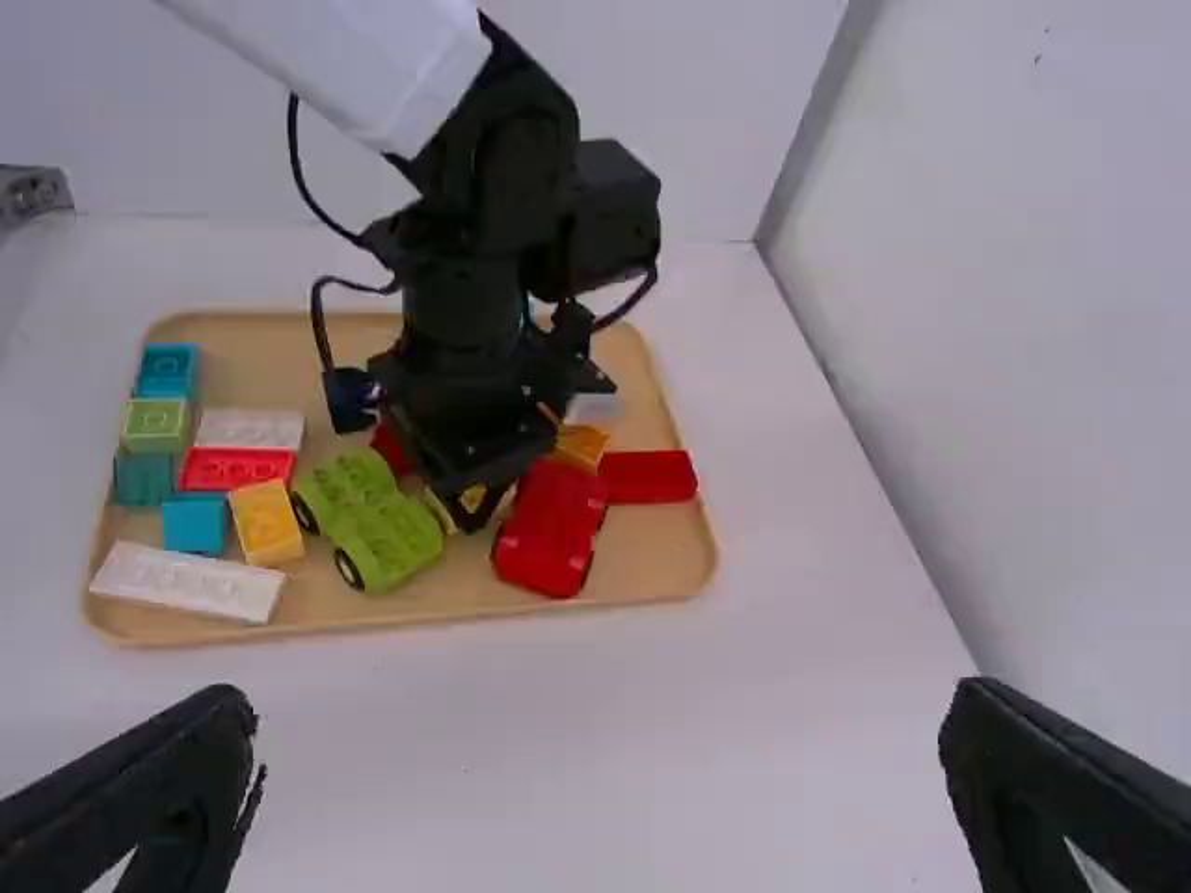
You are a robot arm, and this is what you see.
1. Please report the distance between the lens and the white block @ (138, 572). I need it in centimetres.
41 cm.
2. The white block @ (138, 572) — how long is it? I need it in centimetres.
10 cm.
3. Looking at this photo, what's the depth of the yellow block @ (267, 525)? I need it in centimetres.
43 cm.
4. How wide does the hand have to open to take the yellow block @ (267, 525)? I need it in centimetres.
3 cm.
